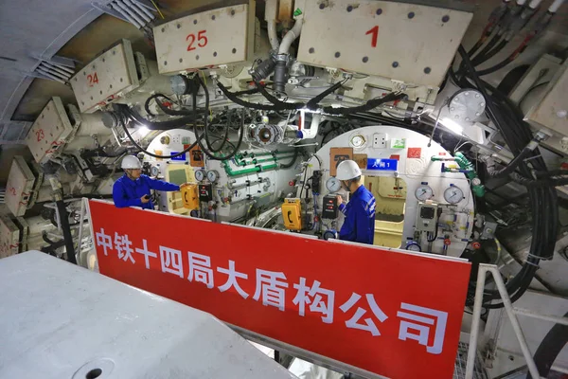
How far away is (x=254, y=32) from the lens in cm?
217

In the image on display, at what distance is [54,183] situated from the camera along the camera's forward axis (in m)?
4.01

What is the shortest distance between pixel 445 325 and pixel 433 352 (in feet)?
0.69

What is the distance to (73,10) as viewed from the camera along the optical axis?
229cm

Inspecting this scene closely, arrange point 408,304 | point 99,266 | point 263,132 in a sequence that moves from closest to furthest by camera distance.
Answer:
point 408,304 < point 99,266 < point 263,132

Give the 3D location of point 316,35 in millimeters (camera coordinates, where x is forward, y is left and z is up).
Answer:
(1931, -263, 1241)

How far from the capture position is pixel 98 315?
41.6 inches

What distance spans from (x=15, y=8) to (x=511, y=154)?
478 cm

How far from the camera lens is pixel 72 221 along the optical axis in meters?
5.33

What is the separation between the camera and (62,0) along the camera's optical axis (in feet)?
7.04

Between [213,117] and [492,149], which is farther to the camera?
[213,117]

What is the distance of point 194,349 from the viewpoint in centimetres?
92

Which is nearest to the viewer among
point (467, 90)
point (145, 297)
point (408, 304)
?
point (145, 297)

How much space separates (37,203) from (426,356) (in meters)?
7.29

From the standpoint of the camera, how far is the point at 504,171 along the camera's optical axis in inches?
82.4

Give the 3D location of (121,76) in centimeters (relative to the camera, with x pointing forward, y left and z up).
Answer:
(282, 191, 133)

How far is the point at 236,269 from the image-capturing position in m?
2.01

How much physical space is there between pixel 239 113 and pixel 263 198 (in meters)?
2.48

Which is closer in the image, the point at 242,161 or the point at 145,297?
the point at 145,297

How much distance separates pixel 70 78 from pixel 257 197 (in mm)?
3974

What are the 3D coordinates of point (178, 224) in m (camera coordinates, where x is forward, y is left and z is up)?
(2.20, 0.97, -0.32)

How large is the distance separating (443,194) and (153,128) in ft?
14.5

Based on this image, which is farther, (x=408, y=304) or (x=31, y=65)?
(x=31, y=65)
